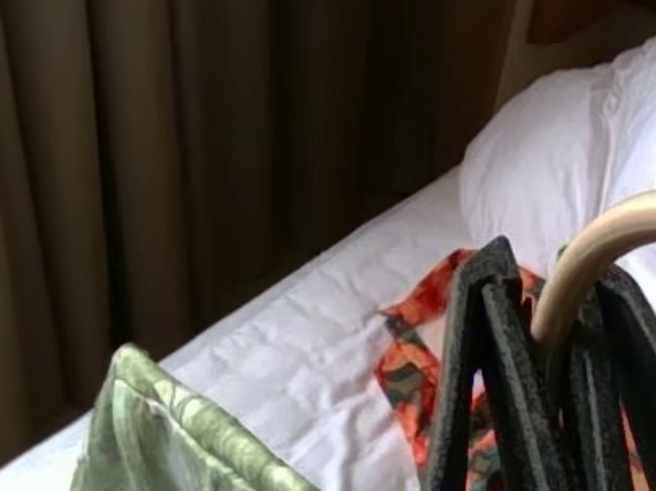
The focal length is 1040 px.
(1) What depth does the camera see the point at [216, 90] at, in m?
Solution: 2.02
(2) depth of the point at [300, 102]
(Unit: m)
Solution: 2.15
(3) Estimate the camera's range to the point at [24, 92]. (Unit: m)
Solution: 1.77
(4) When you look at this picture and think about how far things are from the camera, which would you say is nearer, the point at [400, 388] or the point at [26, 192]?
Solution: point at [400, 388]
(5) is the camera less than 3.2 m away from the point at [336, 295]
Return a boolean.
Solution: True
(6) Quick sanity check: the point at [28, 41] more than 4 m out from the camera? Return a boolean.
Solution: False
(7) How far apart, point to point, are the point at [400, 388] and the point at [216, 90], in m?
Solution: 1.01
